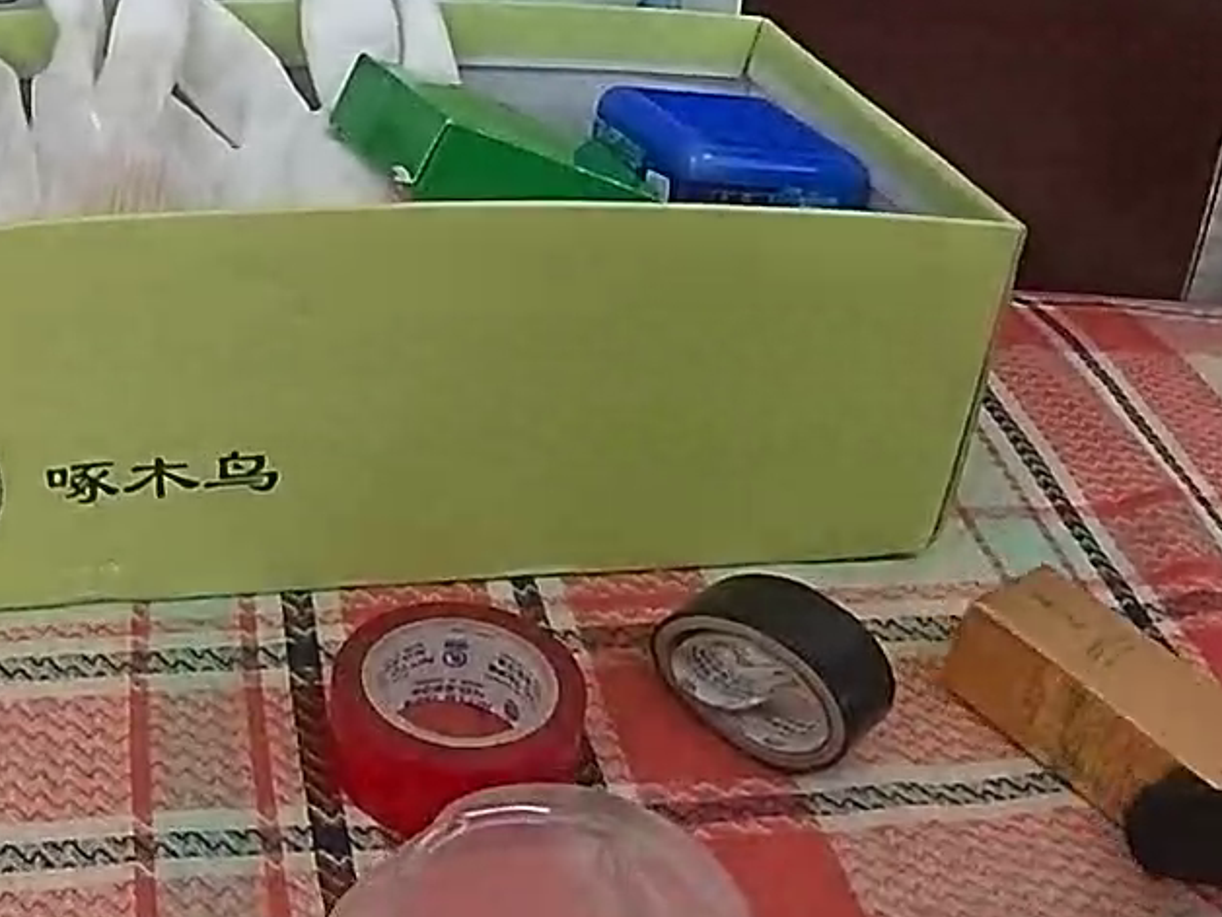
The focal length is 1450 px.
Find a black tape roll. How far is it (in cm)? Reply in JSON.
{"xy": [773, 676], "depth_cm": 27.2}
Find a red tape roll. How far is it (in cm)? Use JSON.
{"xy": [458, 701], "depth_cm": 26.2}
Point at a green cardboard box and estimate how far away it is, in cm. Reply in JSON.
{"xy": [331, 400], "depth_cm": 27.5}
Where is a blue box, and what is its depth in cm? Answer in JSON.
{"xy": [730, 146], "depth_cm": 32.6}
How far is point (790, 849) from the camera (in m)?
0.264
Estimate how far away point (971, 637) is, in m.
0.294
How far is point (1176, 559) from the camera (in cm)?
35.5
